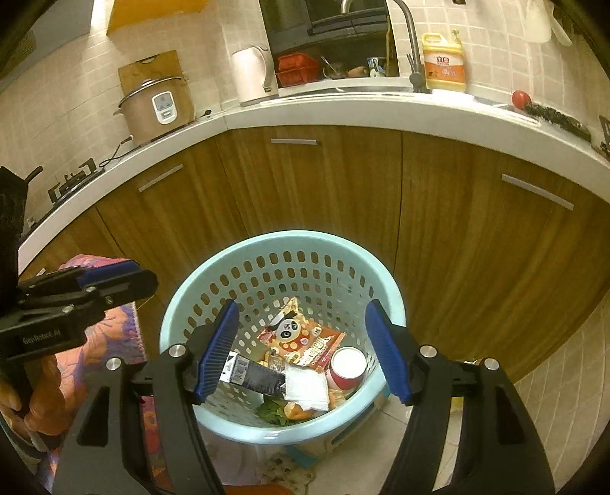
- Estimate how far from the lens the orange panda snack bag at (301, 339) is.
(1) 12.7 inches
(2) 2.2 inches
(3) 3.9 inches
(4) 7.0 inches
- (1)
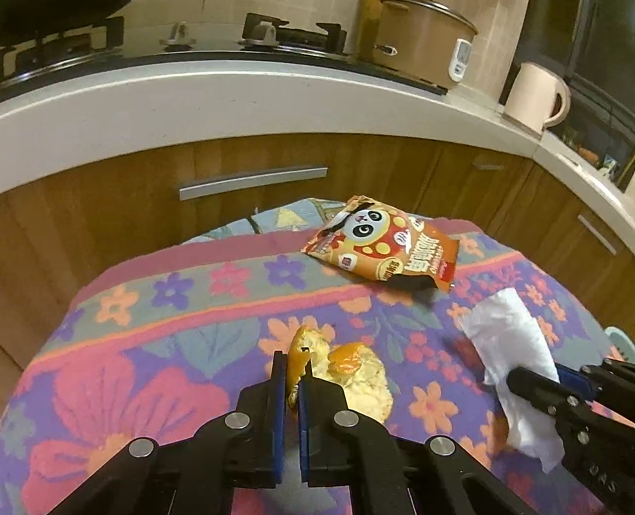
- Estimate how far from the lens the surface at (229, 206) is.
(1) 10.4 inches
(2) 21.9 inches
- (1)
